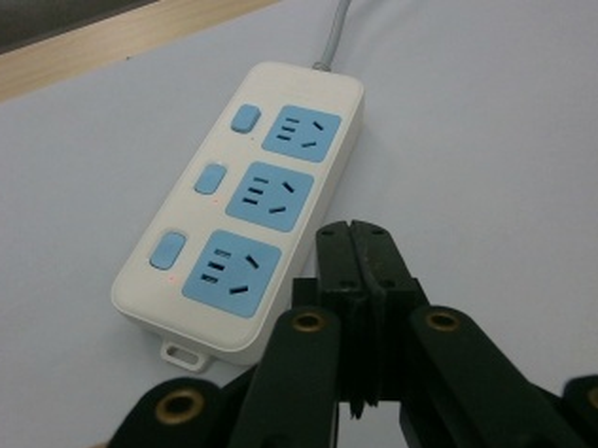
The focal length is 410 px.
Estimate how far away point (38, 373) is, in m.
0.189
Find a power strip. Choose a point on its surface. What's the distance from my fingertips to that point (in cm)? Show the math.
Where the fingertips would meet: at (351, 254), depth ~ 11.4 cm
Power strip: at (214, 263), depth ~ 18.1 cm
Forward = object depth - fingertip depth = 18.1 - 11.4 = 6.7 cm
Right of the fingertips ~ -5.4 cm
Down from the fingertips ~ 0.9 cm
Straight-line distance = sqrt(forward**2 + right**2 + down**2) = sqrt(6.7**2 + (-5.4)**2 + 0.9**2) = 8.7 cm
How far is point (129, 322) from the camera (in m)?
0.200
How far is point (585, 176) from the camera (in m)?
0.231
